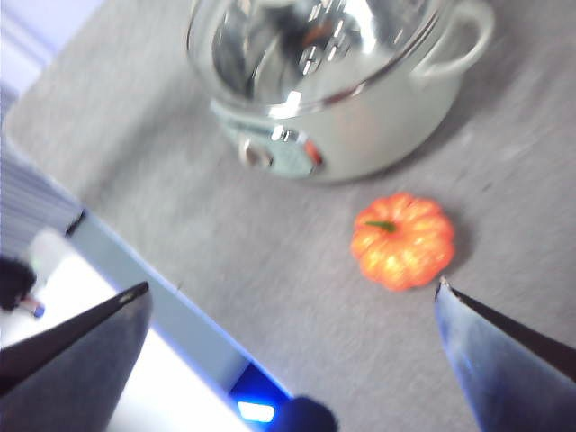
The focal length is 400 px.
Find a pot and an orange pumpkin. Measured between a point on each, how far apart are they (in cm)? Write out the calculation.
Pot: pixel (315, 107), depth ≈ 30.7 cm
Orange pumpkin: pixel (402, 238), depth ≈ 32.8 cm
Offset across the image ≈ 12.3 cm
Depth offset = 32.8 - 30.7 = 2.1 cm
Total distance = √(offset across the image² + depth offset²) = √(12.3² + 2.1²) = 12.5 cm
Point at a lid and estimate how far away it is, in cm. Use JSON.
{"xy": [274, 58], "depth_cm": 47.6}
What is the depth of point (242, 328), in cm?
40.6
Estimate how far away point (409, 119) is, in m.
0.343
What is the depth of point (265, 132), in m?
0.339
